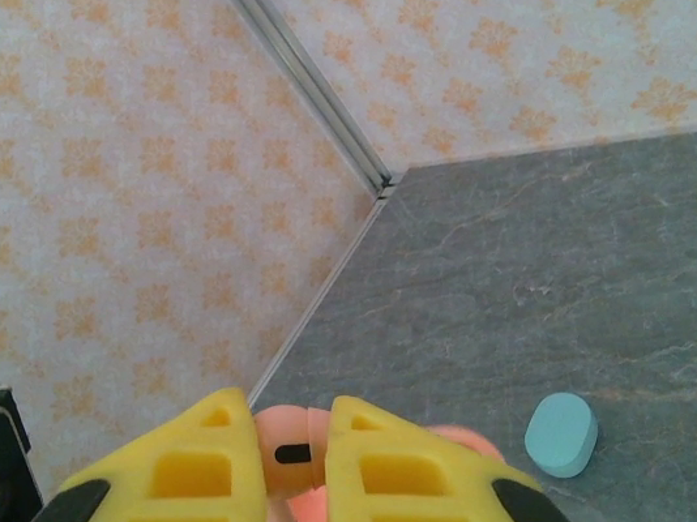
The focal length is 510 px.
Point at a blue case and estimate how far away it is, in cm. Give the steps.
Pixel: (561, 435)
Endpoints: (544, 471), (581, 397)
Apparent size = √((581 − 544)² + (471 − 397)²) = 83 px
Physical size ≈ 6.1 cm
Distance = focal length × physical size / apparent size = 510 × 6.1 / 83 = 37.5 cm
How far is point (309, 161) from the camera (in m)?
0.813
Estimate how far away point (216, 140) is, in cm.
71.1
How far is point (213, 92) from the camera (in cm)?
70.8
